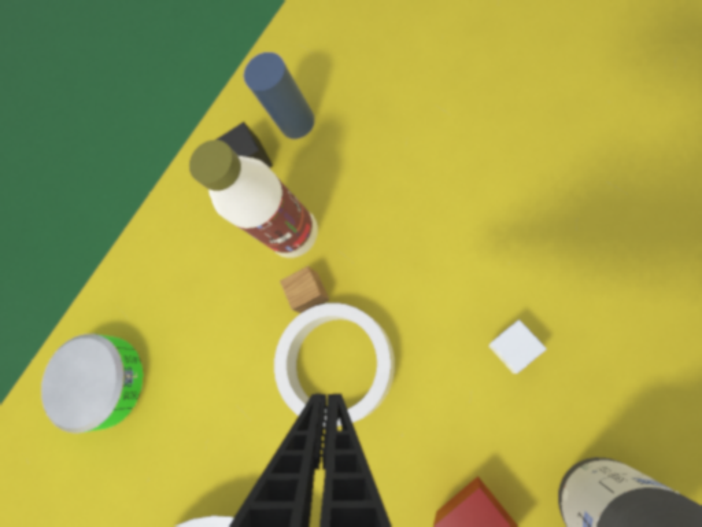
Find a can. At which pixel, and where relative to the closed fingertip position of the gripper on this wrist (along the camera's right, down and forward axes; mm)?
(92,383), offset (-216, 54, 228)

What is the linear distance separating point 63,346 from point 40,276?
1.408 m

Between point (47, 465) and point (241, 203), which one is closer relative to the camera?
point (241, 203)

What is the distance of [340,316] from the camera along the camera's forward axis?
374mm

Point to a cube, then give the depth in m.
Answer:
(305, 290), 0.383 m

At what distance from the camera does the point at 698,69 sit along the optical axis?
1.241ft

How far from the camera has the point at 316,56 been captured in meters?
0.471

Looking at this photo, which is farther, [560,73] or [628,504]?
[560,73]

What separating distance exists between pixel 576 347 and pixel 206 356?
312 millimetres

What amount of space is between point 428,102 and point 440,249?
0.142 meters

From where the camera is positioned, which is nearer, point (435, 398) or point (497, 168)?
point (435, 398)

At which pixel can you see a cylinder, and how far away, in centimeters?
(279, 95), 38.8 centimeters

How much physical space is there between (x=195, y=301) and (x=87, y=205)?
1417 millimetres

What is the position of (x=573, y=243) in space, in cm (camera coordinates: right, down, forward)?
(17.8, -1.6, 36.8)

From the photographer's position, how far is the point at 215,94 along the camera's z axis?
5.202 feet

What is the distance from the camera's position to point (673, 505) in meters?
0.214

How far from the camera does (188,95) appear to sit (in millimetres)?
1613

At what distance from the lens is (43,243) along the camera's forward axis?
1607 millimetres

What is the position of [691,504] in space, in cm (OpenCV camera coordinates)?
(15.9, 11.2, 21.5)

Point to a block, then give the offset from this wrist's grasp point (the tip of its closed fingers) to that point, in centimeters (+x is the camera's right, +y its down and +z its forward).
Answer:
(517, 347), offset (13.0, 1.0, 16.2)

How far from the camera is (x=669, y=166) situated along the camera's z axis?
365 millimetres

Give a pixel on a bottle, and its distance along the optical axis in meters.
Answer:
[254, 199], 0.317 meters
